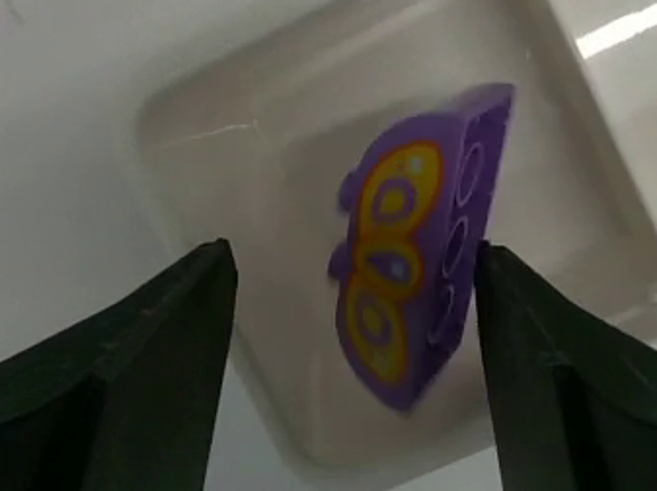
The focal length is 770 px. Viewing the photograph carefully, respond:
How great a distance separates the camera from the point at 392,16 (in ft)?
0.621

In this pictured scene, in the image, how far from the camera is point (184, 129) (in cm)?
16.4

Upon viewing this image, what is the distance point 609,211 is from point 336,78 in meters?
0.079

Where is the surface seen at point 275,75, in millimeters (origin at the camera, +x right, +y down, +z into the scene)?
(-13, -44, 193)

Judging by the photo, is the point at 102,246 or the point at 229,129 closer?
the point at 229,129

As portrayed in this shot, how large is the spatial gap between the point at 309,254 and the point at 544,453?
0.118m

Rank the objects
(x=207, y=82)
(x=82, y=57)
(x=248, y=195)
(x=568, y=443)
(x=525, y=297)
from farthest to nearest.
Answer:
(x=82, y=57)
(x=248, y=195)
(x=207, y=82)
(x=525, y=297)
(x=568, y=443)

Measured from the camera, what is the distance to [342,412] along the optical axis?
17.5cm

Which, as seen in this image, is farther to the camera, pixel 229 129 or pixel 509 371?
pixel 229 129

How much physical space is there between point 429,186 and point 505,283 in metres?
0.028

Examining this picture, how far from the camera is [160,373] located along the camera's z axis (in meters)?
0.109

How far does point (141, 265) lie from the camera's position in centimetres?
22.1

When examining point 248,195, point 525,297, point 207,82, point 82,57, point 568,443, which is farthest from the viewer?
point 82,57

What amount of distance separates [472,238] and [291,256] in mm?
58

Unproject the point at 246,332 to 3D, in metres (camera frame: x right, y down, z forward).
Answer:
(-0.017, 0.017, 0.162)

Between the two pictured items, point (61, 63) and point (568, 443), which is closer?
point (568, 443)

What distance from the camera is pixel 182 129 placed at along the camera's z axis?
0.535 ft

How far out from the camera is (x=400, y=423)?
0.166 metres

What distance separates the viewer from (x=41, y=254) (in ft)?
0.738

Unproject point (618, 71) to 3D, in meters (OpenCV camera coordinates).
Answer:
(0.073, -0.044, 0.183)

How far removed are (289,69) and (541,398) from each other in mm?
127

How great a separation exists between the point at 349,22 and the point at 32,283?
119mm

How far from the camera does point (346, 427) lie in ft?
0.561
